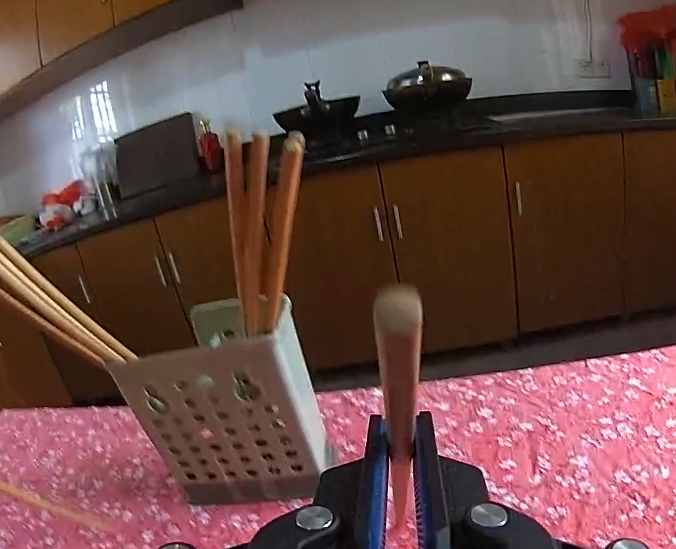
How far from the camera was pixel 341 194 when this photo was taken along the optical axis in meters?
1.372

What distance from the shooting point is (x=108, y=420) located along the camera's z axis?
18.75 inches

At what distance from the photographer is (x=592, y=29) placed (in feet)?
5.098

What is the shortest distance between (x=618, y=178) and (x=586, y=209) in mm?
155

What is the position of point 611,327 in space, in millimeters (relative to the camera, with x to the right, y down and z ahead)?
(1001, 184, 1457)

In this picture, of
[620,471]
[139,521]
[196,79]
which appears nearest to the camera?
[620,471]

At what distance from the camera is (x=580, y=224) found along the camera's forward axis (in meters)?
1.319

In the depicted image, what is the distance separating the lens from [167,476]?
0.370 meters

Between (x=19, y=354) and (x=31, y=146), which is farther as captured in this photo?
(x=31, y=146)

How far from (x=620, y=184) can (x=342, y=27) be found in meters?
1.232

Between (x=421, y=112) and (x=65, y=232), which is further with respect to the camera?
(x=65, y=232)

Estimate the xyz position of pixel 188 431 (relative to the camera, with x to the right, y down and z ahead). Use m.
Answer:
(-0.109, 0.108, 0.299)

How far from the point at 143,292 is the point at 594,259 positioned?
1.572 metres

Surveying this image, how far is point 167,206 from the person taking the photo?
1.430 metres

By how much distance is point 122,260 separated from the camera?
1.508 meters

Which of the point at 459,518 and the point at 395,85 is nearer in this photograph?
the point at 459,518

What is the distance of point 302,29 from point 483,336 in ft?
4.655

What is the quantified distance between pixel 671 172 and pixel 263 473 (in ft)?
5.084

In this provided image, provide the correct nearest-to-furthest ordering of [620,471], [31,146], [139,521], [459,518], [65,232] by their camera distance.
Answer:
[459,518]
[620,471]
[139,521]
[65,232]
[31,146]

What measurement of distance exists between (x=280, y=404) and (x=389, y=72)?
5.687 feet

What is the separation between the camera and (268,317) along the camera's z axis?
0.849 ft

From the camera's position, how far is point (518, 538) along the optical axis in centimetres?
6.4

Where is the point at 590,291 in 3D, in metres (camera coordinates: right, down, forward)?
(0.861, 0.045, 1.398)
